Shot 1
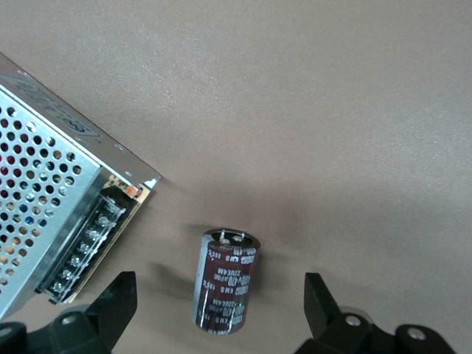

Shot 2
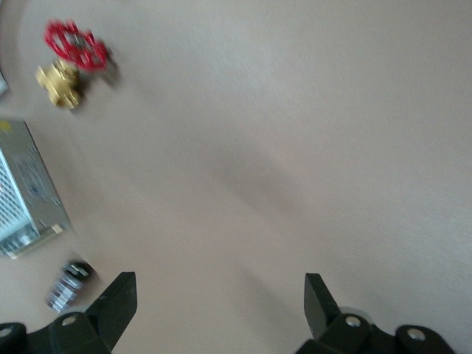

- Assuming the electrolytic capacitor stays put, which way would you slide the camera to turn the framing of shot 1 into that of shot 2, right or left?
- right
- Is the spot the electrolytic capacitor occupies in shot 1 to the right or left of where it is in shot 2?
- right
